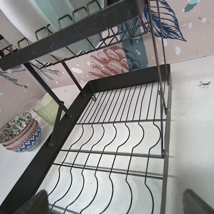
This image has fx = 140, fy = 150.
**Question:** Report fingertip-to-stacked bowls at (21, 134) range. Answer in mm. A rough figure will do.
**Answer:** 414 millimeters

